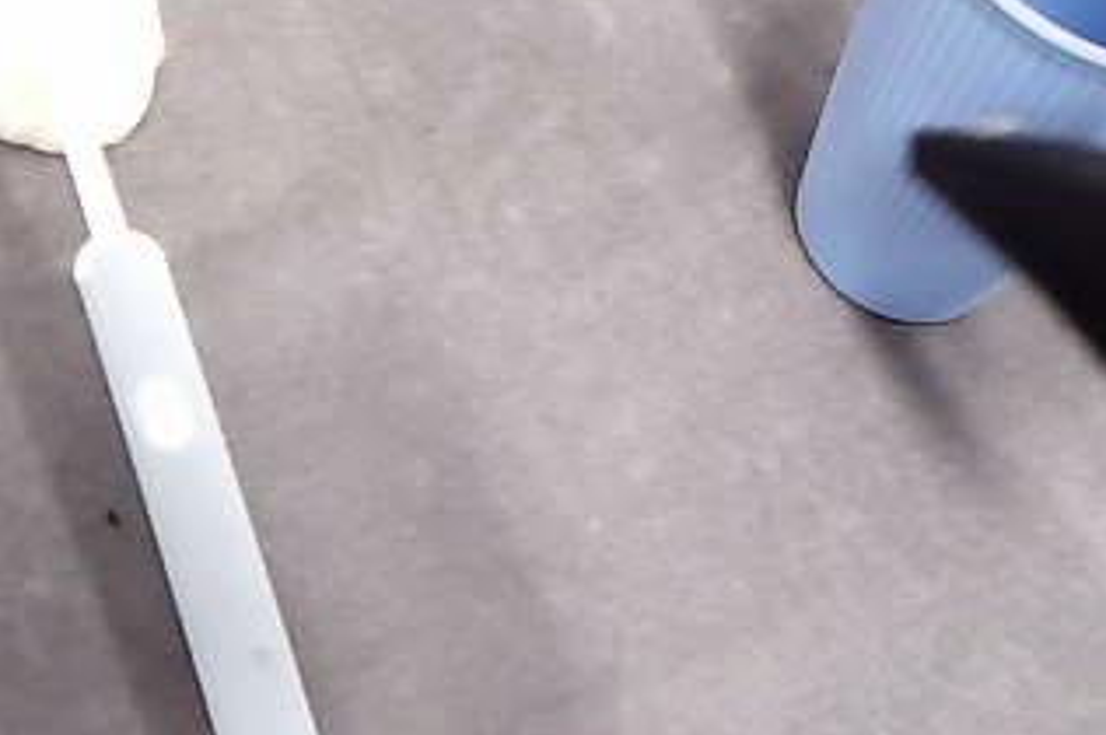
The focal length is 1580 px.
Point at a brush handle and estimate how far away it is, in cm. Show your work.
Location: (201, 526)
Endpoints: (185, 635), (279, 607)
Size in the image = √((279 - 185)² + (635 - 607)²) = 98 px
Actual size ≈ 1.9 cm
Distance from the camera = focal length · actual size / size in the image = 1580 · 1.9 / 98 = 30.6 cm
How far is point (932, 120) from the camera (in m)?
0.33
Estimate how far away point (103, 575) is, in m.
0.33
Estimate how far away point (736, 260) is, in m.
0.39
